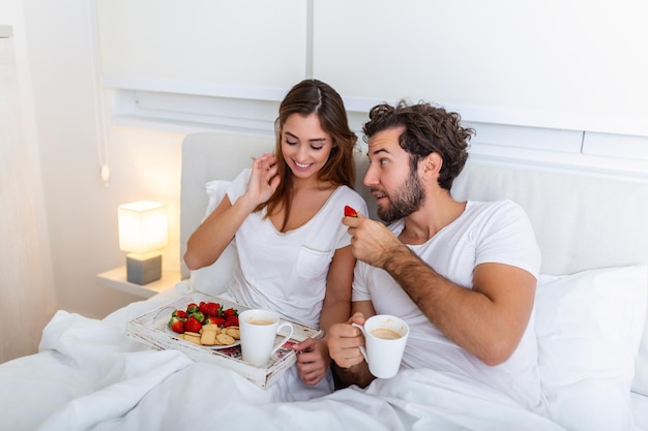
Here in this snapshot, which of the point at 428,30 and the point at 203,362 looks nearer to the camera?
the point at 203,362

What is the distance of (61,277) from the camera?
9.65 feet

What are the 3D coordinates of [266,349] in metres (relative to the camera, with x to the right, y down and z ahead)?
(-0.13, 0.30, 1.30)

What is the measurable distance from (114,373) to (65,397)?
0.40 feet

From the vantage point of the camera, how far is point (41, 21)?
2.57 metres

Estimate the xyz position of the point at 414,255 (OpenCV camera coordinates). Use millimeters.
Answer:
(224, 100, 1418)

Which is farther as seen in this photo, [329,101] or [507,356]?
[329,101]

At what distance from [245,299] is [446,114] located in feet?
2.67

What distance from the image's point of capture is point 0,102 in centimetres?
209

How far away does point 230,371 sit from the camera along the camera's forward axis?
1257 mm

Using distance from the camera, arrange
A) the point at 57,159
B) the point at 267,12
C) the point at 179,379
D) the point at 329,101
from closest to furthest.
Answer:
the point at 179,379 < the point at 329,101 < the point at 267,12 < the point at 57,159

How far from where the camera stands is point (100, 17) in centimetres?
249

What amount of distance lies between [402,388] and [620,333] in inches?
22.8

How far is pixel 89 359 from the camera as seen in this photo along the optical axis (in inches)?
55.8

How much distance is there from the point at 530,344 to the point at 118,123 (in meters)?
1.98

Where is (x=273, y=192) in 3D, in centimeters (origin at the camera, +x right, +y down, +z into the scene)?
(-15, -7, 177)

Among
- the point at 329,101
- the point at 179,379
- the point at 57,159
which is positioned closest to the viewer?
the point at 179,379

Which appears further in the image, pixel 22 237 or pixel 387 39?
pixel 22 237

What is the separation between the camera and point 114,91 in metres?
2.57

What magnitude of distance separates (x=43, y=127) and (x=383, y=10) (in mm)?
1771

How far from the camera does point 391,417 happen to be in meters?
1.21

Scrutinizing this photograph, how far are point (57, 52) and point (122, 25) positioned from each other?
1.27ft

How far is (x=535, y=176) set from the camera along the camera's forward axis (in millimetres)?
1579
